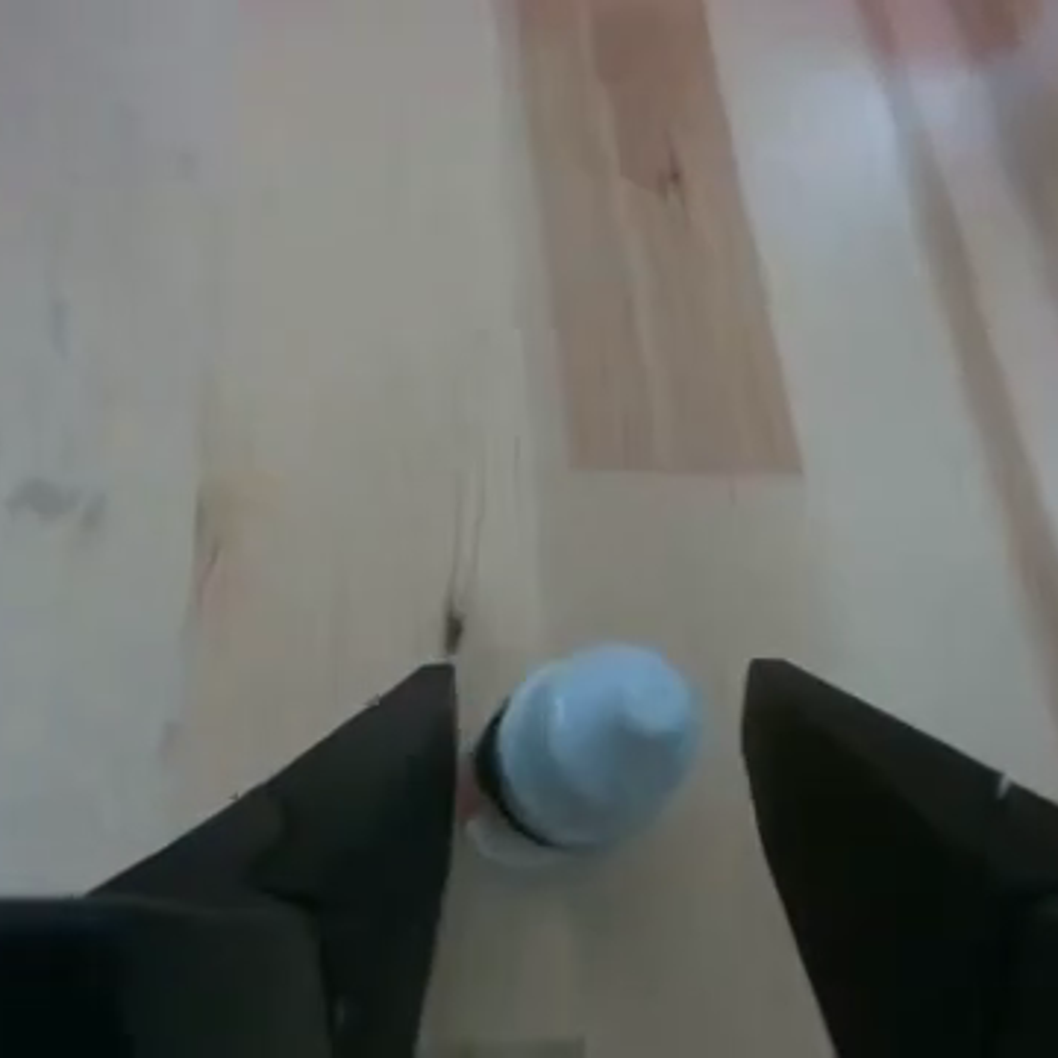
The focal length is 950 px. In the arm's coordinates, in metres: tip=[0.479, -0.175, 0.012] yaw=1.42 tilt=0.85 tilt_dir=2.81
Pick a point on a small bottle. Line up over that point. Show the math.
Small bottle: at (586, 745)
Going straight down, the gripper lands at: (571, 752)
Offset right in the picture ≈ -0.007 m
Offset up in the picture ≈ -0.008 m
Picture right, in the arm's axes = (cos(yaw), sin(yaw)) = (cos(1.42), sin(1.42)) = (0.150, 0.989)
Picture up, in the arm's axes = (-sin(yaw), cos(yaw)) = (-0.989, 0.150)
Move = offset right * picture right + offset up * picture up = -0.007 * (0.150, 0.989) + (-0.008) * (-0.989, 0.150) = (0.007, -0.008) m
Target = tip + move = (0.479, -0.175) + (0.007, -0.008) = (0.486, -0.183) m
Distance to move = sqrt(0.007^2 + (-0.008)^2) = 0.011 m
Already lined up (within 0.02 m)? 0.011 < 0.02, so yes
